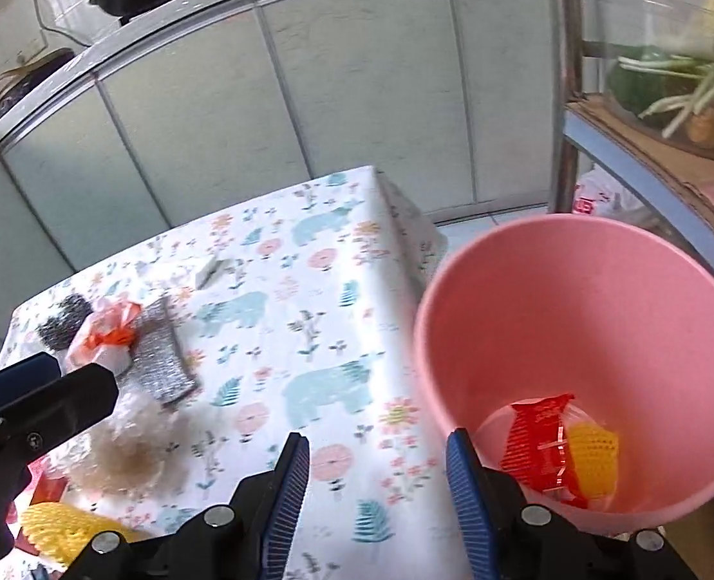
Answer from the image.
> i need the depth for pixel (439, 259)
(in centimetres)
45.2 centimetres.
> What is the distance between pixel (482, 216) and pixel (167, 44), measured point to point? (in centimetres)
93.0 centimetres.
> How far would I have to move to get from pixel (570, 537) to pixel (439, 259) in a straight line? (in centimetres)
40.1 centimetres.
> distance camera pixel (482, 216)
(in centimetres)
108.2 centimetres.
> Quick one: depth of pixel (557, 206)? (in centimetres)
50.6 centimetres.
